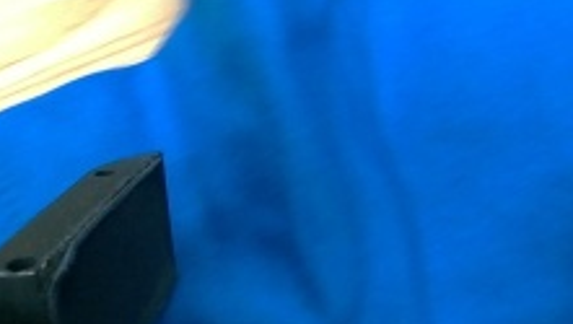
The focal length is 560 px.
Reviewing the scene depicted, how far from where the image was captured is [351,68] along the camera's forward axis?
106 mm

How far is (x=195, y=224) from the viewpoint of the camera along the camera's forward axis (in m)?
0.105

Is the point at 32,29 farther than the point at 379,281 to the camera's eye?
Yes

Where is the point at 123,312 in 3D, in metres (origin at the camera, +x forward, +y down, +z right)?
(0.077, 0.020, -0.021)

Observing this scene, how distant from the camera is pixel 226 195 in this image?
0.329 feet

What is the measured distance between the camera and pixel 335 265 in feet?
0.330

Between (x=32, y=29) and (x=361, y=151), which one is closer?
(x=361, y=151)

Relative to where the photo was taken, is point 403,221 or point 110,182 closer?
point 110,182

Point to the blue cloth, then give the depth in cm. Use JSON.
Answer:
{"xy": [397, 164], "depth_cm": 10.0}

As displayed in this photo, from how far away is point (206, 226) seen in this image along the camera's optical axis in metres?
0.104

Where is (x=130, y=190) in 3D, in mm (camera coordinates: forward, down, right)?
(80, 4, -21)

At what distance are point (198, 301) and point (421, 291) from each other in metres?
0.039

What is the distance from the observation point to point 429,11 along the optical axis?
4.87 inches

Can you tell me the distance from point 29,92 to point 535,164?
10.5cm

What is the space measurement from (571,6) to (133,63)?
0.324 ft

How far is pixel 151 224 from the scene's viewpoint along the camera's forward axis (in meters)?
0.085

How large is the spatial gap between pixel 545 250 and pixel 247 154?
5.7 cm

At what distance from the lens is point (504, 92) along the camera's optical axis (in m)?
0.114
